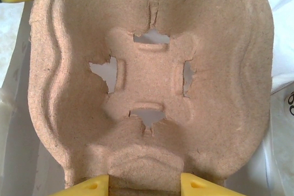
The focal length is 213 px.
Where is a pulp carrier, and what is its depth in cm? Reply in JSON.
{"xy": [148, 70], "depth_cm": 13.0}
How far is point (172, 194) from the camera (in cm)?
8.8
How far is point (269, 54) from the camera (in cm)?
8.8
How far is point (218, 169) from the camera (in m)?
0.093
